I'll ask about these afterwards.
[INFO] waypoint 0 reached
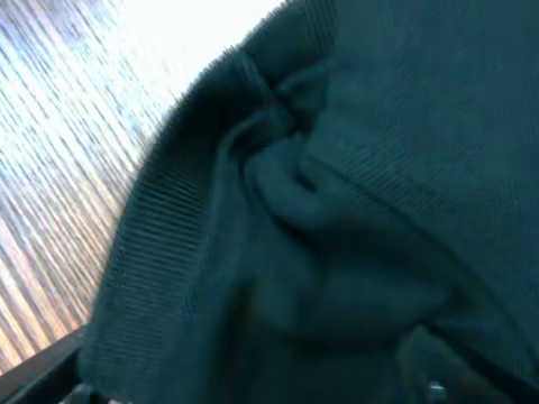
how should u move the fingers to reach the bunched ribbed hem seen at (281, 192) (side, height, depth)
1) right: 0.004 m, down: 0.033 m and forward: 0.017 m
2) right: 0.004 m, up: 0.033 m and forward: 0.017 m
2)
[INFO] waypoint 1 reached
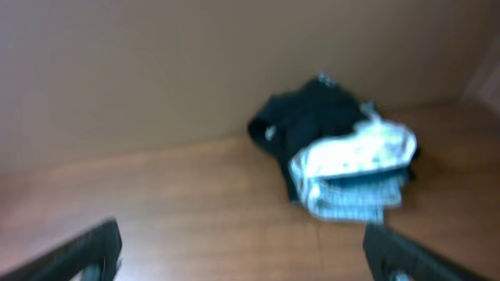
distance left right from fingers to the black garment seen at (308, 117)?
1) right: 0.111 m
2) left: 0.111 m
1)
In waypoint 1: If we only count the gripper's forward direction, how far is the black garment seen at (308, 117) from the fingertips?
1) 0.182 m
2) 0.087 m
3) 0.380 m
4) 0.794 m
3)
